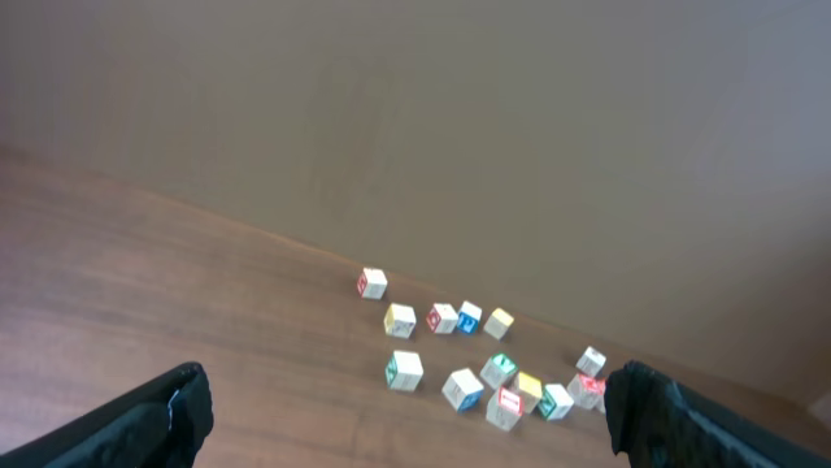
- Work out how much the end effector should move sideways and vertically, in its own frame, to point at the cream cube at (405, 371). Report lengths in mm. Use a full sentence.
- It's 11 mm to the left and 258 mm down in the gripper's frame.
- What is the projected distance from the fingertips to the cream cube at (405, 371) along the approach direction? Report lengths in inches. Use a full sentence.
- Depth-wise, along the approach, the cream cube at (405, 371) lies in front of the fingers by 10.7 in.
